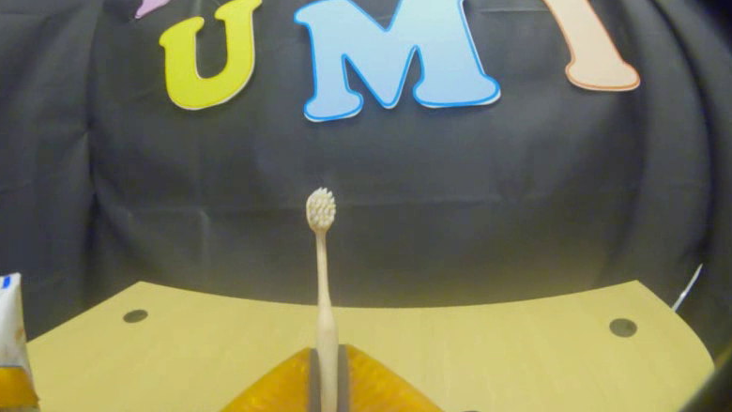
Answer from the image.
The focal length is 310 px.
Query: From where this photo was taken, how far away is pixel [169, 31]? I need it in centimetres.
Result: 54.1 centimetres.
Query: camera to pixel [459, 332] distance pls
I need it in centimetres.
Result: 40.1 centimetres.
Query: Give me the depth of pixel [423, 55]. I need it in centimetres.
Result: 45.7 centimetres.
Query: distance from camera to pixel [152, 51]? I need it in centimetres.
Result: 56.1 centimetres.
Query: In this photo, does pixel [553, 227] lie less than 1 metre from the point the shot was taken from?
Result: Yes.
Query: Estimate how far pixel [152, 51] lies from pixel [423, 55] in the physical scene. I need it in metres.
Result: 0.704 metres.
